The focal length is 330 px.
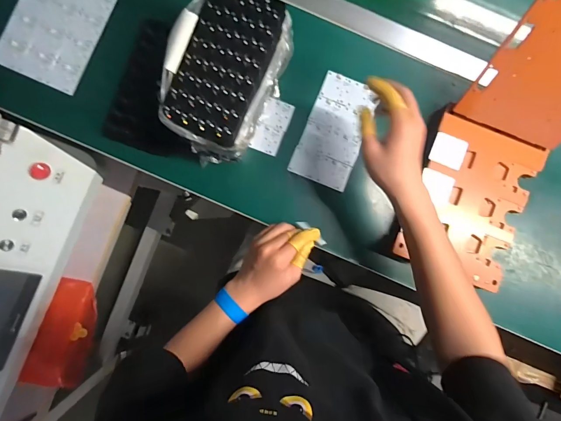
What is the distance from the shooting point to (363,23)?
56.2 cm

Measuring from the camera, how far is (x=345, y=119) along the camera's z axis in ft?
1.788

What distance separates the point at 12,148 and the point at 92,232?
222 mm

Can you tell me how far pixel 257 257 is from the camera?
440 millimetres

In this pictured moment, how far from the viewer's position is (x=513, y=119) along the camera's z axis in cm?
48.6

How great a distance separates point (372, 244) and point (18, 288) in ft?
2.154

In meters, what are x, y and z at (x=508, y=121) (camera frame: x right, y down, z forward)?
(0.334, -0.130, 0.489)

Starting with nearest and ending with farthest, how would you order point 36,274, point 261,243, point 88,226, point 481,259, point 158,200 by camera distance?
1. point 261,243
2. point 481,259
3. point 36,274
4. point 88,226
5. point 158,200

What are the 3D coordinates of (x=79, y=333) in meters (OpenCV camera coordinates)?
(-0.440, 0.268, 0.731)

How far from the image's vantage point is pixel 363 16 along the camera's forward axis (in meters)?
0.561

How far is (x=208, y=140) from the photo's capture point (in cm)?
43.5

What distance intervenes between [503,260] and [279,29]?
49.7 cm

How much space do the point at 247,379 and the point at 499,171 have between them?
0.472 m

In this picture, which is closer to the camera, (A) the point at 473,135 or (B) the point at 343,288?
(A) the point at 473,135

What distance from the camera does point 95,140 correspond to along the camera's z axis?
0.532 meters

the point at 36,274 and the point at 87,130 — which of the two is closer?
the point at 87,130

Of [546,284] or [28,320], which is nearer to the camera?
[546,284]

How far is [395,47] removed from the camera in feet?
1.806

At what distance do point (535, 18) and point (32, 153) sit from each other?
77.7 centimetres

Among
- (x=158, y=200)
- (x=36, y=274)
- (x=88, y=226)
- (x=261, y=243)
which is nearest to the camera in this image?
(x=261, y=243)

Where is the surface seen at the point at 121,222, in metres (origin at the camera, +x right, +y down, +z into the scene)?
(-0.375, 0.028, 0.786)

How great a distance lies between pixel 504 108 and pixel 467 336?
1.069 feet

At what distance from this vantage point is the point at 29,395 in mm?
714
